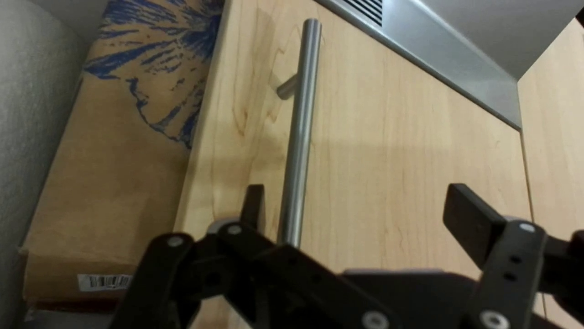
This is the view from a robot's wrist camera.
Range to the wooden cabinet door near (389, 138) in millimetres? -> 264
